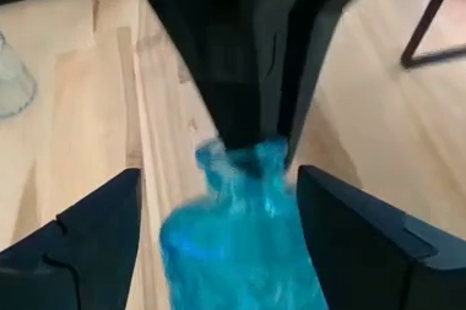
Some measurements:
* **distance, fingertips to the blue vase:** 1.3 inches
